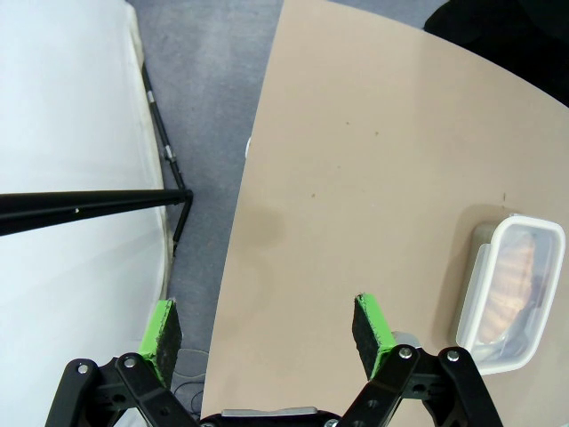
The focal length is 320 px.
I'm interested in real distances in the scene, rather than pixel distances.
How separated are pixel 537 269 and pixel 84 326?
1023 mm

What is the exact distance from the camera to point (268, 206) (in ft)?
1.12

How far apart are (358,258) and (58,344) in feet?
2.51

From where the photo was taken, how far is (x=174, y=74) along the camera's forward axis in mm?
1289

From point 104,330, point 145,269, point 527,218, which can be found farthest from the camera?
point 145,269

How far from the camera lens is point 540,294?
1.063 feet

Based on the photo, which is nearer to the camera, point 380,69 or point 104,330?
point 380,69

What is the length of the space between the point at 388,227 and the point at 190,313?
1.24 metres

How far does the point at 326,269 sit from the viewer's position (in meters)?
0.35

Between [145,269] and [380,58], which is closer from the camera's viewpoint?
[380,58]

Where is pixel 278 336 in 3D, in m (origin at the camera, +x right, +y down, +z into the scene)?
(0.001, 0.135, 0.358)

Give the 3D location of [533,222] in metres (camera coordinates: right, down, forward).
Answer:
(0.307, 0.003, 0.301)

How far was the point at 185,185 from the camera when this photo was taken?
4.362ft

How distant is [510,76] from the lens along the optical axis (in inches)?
12.70

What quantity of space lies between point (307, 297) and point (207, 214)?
3.445 ft

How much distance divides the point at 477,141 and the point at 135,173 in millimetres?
1200

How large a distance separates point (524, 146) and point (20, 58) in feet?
3.46

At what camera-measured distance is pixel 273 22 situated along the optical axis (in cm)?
123.9

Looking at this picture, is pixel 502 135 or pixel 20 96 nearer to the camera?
pixel 502 135

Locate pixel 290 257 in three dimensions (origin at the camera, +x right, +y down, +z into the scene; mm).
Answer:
(14, 40, 348)

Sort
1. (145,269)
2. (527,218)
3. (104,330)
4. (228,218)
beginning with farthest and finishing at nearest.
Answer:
1. (228,218)
2. (145,269)
3. (104,330)
4. (527,218)

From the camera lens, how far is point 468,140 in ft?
1.09

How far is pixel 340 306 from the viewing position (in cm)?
35.3
